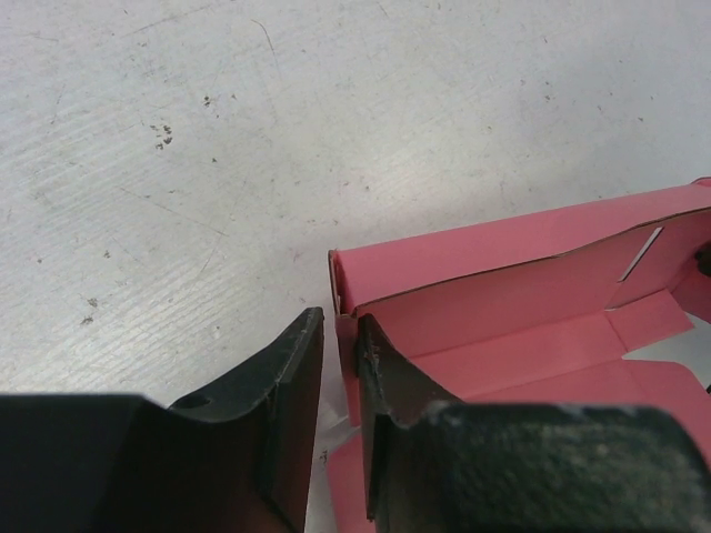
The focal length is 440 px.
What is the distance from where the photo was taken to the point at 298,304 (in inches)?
7.45

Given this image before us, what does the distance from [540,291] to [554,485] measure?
0.517 feet

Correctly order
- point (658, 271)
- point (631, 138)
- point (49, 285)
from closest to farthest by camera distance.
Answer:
1. point (49, 285)
2. point (658, 271)
3. point (631, 138)

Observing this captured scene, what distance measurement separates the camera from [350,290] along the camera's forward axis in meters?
0.121

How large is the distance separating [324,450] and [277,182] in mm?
118

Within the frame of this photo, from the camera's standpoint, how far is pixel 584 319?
0.200 m

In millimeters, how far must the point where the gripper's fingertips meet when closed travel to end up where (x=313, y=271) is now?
49

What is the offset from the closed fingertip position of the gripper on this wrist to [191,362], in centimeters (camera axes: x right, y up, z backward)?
(-5.9, -1.9, -2.3)

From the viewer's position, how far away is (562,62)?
26.4 cm

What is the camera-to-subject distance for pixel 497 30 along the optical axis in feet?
0.832

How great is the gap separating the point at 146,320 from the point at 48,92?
0.336 ft

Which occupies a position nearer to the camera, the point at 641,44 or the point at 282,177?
the point at 282,177

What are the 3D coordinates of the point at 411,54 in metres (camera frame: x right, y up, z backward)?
(0.031, 0.116, -0.232)

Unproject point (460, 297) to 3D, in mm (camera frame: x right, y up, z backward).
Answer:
(40, -9, -162)

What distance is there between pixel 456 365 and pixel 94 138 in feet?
0.586

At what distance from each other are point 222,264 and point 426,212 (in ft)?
0.328

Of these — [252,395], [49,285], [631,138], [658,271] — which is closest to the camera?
[252,395]

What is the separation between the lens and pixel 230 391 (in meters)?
0.080

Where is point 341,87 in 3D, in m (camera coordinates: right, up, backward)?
(-0.006, 0.092, -0.216)

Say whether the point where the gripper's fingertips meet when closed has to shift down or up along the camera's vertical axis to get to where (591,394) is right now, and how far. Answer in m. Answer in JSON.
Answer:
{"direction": "down", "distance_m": 0.035}

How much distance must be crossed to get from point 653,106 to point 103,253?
328mm

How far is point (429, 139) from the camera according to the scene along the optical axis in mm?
225

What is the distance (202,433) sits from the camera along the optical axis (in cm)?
4.3

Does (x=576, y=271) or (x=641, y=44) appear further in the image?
(x=641, y=44)

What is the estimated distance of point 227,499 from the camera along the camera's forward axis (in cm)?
5.6

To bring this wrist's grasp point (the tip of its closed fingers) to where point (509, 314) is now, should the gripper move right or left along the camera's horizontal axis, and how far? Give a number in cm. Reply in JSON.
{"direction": "right", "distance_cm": 7.0}

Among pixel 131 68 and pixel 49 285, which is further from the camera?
pixel 131 68
